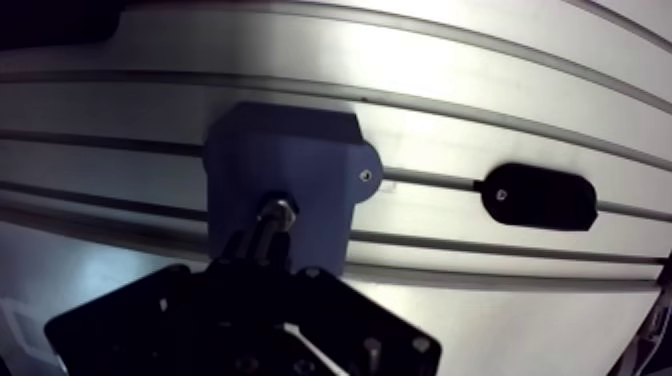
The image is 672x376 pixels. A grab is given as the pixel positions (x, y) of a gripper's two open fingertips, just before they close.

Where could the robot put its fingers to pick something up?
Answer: [[526, 243], [554, 150]]

